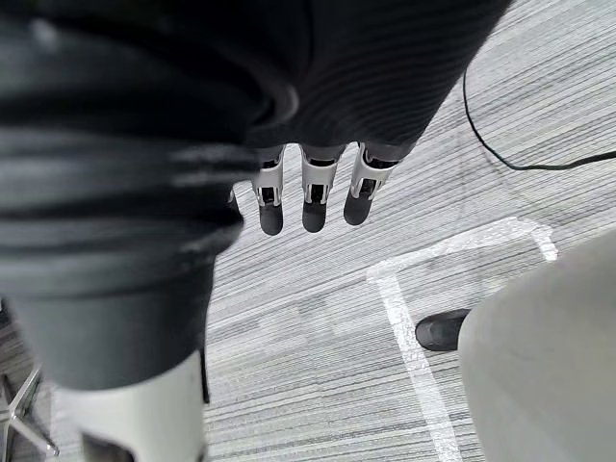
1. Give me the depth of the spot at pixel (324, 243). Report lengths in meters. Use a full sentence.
The distance between the camera and the spot at pixel (324, 243) comes out to 0.639 m.
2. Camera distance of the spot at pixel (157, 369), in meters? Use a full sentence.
As far as I can tell, the spot at pixel (157, 369) is 0.057 m from the camera.
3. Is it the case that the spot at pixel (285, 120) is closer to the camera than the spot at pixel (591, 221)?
Yes
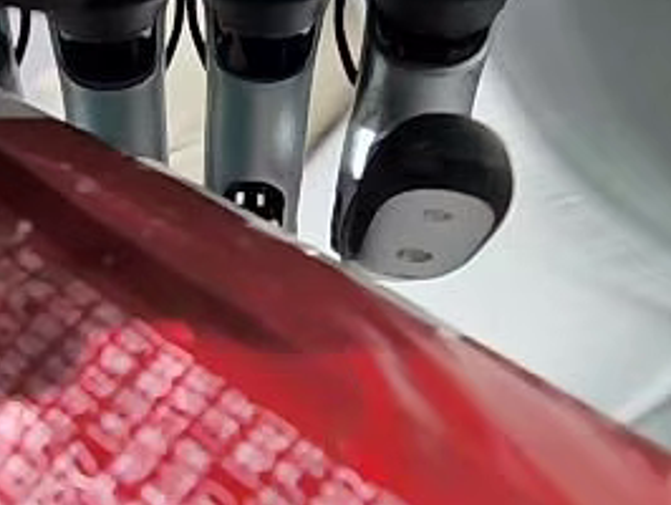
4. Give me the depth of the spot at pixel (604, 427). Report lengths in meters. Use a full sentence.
The distance between the camera and the spot at pixel (604, 427) comes out to 0.084 m.
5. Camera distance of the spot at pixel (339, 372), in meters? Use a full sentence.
As far as I can tell, the spot at pixel (339, 372) is 0.074 m from the camera.
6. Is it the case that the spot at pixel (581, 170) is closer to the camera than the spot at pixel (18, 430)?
No
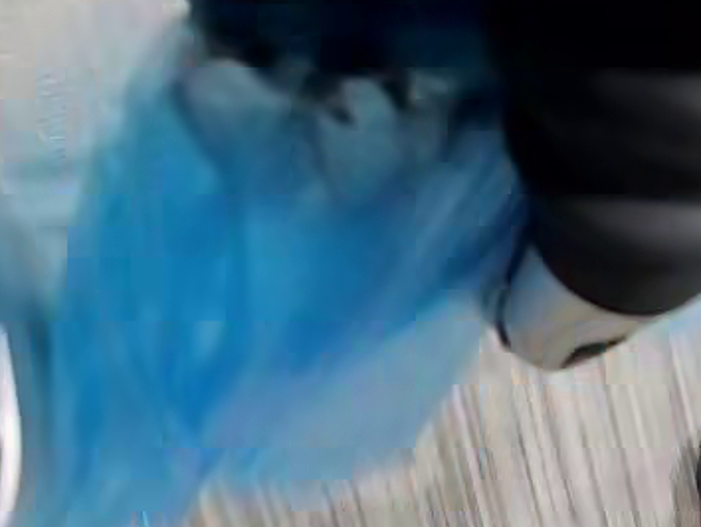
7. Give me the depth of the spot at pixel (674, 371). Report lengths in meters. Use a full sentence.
The distance between the camera and the spot at pixel (674, 371) comes out to 0.771 m.
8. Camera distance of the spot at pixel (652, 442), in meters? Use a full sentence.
As far as I can tell, the spot at pixel (652, 442) is 0.741 m from the camera.
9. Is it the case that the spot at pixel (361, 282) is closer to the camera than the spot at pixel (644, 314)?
No
